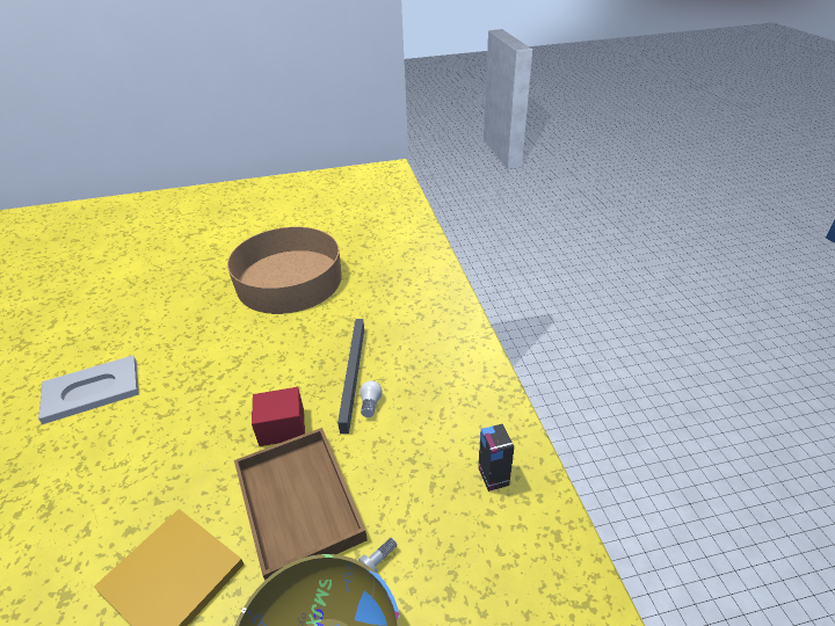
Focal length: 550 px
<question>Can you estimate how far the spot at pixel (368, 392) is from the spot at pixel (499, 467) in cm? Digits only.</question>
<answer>13.8</answer>
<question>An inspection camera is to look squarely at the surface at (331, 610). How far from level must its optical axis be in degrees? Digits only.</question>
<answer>61</answer>
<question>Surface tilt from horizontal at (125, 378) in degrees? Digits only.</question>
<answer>0</answer>
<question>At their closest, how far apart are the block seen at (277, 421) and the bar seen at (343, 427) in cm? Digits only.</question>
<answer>3.0</answer>
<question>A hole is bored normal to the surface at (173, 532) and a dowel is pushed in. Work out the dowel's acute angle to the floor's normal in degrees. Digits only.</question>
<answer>0</answer>
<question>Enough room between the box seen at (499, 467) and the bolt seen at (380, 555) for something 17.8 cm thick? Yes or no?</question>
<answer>no</answer>
